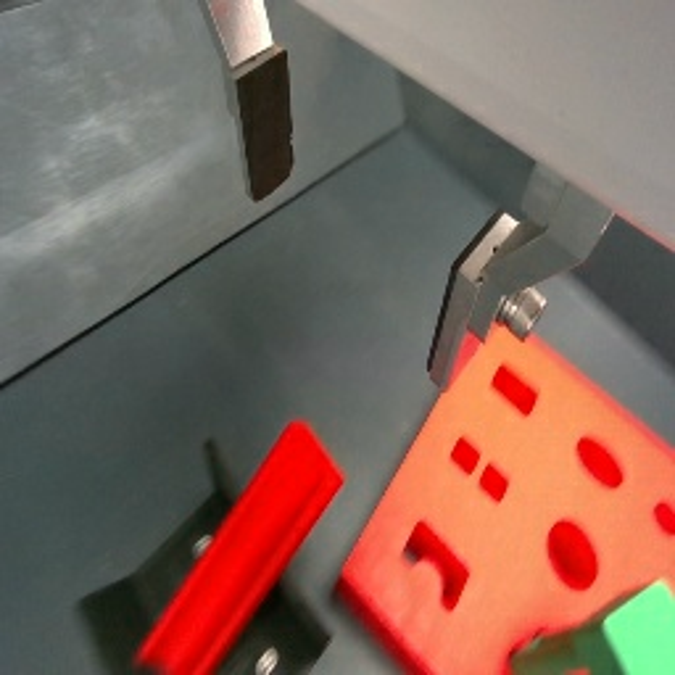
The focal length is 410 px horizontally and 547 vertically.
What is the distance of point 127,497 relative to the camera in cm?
31.9

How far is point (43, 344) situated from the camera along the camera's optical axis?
35.3 centimetres

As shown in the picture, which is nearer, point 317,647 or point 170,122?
point 317,647

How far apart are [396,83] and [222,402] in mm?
409

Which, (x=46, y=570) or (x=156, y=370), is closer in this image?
(x=46, y=570)

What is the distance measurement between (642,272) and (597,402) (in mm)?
157

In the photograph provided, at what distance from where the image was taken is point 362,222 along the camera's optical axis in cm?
48.3

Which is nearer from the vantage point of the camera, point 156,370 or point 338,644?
point 338,644

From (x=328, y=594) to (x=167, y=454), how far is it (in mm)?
154

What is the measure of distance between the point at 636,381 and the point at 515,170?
21.9 cm

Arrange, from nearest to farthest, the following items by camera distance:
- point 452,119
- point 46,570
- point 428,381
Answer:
point 46,570 → point 428,381 → point 452,119

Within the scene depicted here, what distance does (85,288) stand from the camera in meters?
0.37

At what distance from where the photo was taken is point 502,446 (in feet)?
1.05

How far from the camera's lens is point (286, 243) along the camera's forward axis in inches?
17.87

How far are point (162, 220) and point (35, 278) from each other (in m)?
0.11

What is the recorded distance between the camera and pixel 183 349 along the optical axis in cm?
38.1

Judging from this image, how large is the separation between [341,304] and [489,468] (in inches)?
7.34

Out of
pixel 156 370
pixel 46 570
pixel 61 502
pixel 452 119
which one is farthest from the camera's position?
pixel 452 119

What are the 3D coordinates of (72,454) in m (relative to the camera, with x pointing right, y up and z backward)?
(-0.207, -0.071, -0.328)

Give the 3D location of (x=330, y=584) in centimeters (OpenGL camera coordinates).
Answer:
(0.1, -14.0, -30.9)

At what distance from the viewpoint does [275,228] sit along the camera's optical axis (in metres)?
0.46

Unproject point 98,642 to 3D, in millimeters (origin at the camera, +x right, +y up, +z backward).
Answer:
(-139, -138, -245)

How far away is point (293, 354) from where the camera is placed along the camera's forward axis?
0.39m
